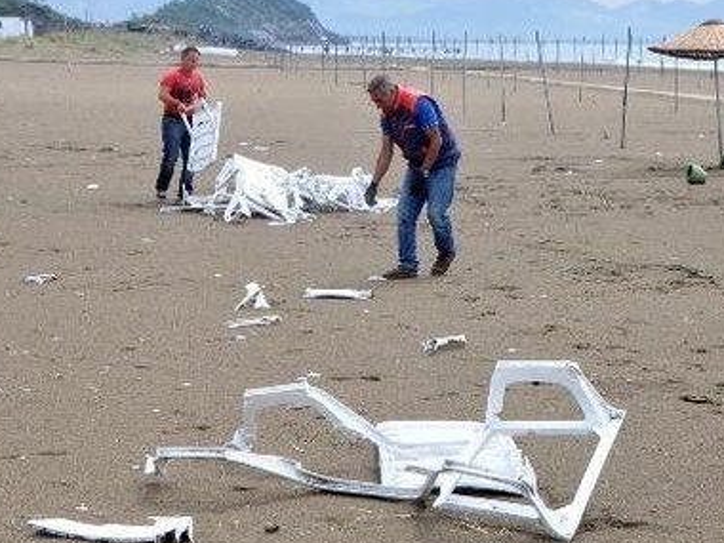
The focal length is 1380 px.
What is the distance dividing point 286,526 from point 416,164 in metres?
5.70

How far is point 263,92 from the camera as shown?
4226 centimetres

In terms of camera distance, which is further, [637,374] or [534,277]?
[534,277]

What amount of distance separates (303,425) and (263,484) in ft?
3.10

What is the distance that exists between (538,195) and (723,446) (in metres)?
10.4

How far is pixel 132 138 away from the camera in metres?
24.0

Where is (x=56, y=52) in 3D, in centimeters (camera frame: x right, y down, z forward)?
(-1433, -1028, 6498)

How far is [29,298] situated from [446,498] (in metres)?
5.32

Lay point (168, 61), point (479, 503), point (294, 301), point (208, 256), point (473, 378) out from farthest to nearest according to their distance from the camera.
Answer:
point (168, 61) > point (208, 256) > point (294, 301) > point (473, 378) > point (479, 503)

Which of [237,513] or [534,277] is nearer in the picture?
[237,513]

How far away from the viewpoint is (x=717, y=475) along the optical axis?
568 cm

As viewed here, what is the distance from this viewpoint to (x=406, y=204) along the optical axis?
10510 millimetres

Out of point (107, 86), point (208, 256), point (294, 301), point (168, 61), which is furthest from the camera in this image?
point (168, 61)

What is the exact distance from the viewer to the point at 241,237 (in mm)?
12755

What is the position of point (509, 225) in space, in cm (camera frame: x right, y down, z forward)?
(148, -46, 1373)

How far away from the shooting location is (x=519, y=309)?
30.7 feet

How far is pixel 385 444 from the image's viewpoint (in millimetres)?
5570

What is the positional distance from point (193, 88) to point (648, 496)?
10.0m

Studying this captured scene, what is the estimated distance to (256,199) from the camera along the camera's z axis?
13.8m

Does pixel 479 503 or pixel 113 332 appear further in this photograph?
pixel 113 332

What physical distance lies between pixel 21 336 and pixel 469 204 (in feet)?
25.9

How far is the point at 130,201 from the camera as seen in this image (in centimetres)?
1540

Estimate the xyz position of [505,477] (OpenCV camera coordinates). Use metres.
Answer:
(0.52, 0.75, 4.98)
